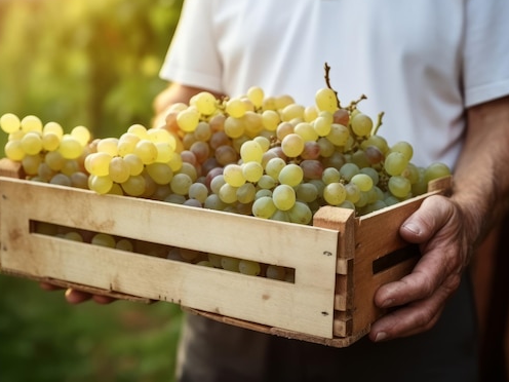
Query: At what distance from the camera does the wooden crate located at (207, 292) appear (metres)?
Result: 1.26m.
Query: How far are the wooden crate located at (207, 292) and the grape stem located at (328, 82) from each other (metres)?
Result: 0.27m.
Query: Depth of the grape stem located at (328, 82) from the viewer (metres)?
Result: 1.32m.
